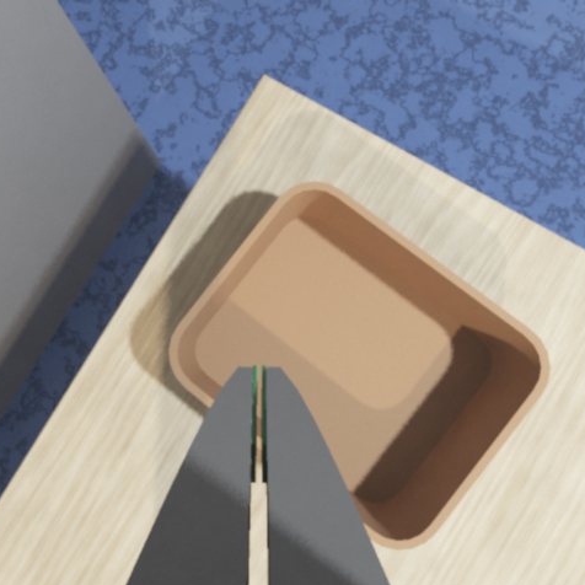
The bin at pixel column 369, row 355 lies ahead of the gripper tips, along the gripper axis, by 12.2 inches.
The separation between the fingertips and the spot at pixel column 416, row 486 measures 14.7 inches.
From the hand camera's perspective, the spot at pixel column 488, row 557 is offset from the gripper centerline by 12.4 inches down.
